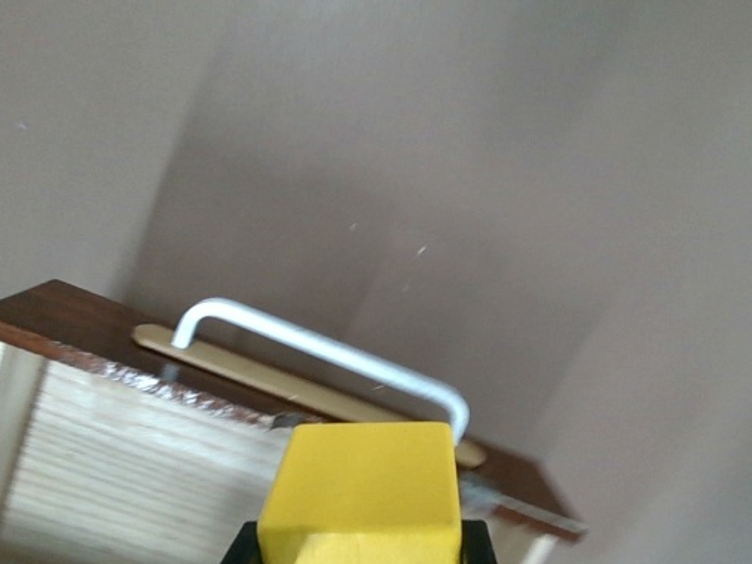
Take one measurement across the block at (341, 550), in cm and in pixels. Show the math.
Real span: about 4.8 cm
Edge pixels: (262, 558), (460, 540)
Apparent span = sqrt((460 - 262)^2 + (558 - 540)^2) = 199 px
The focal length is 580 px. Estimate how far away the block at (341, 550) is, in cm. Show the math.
Distance from the camera = focal length * real span / apparent span = 580 * 4.8 / 199 = 14.0 cm
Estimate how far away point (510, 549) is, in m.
0.358
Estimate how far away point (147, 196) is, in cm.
41.4
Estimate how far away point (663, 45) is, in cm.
40.8
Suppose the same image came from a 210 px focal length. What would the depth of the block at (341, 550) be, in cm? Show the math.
Distance from the camera = focal length * real span / apparent span = 210 * 4.8 / 199 = 5.1 cm
